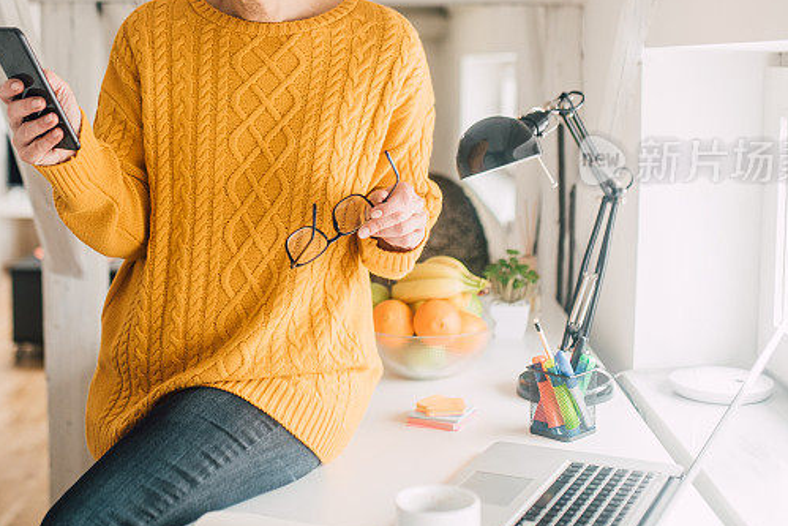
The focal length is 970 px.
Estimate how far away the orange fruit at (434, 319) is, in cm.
182.1
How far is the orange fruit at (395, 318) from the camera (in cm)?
185.4
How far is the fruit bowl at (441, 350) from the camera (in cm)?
181.2
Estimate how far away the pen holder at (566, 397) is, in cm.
149.4
